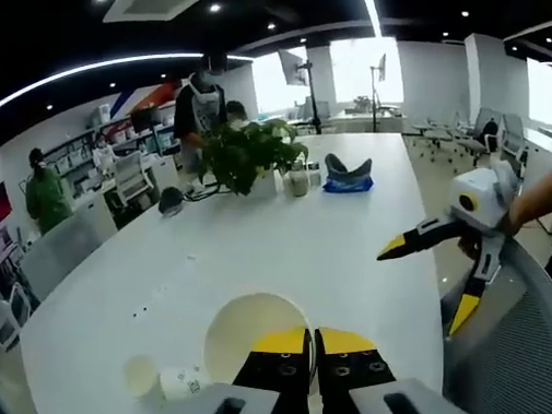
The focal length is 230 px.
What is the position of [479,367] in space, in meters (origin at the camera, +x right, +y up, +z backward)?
(0.276, -0.227, -0.166)

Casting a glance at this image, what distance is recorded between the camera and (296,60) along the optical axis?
1.978m

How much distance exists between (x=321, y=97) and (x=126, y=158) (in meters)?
4.669

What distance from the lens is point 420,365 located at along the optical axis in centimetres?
22.5

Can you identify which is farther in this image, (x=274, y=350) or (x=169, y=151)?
(x=169, y=151)

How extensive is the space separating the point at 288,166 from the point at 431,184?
2478 millimetres

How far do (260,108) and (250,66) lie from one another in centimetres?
128.8

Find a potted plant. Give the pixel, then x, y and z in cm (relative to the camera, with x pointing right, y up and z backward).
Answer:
(243, 152), at (-10.6, 17.1, -71.2)

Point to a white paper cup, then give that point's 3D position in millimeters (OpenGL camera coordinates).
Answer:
[250,334], at (-18, -78, -128)

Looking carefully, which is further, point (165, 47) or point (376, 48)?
point (376, 48)

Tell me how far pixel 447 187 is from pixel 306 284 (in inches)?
108.56

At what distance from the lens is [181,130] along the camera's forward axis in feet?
4.828

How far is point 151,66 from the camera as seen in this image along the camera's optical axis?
13.371 feet

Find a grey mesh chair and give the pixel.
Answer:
(513, 374)

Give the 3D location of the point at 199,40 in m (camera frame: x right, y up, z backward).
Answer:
(-1.757, 3.485, -3.777)

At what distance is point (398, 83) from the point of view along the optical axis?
4297 millimetres

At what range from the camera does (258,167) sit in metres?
0.791

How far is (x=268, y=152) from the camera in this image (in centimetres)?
75.8

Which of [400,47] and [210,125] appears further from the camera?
[400,47]

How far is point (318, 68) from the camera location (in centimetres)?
505.7
